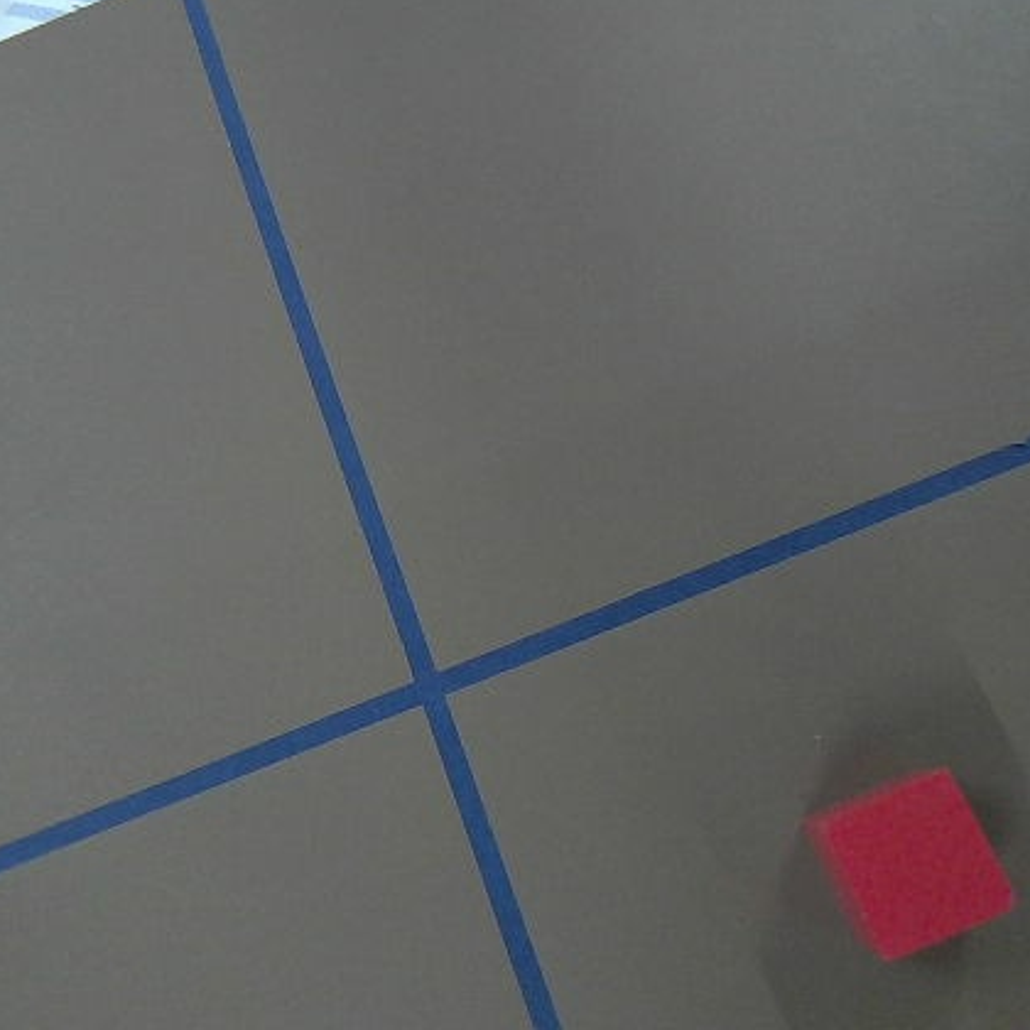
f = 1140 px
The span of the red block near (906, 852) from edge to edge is 5.3 centimeters.
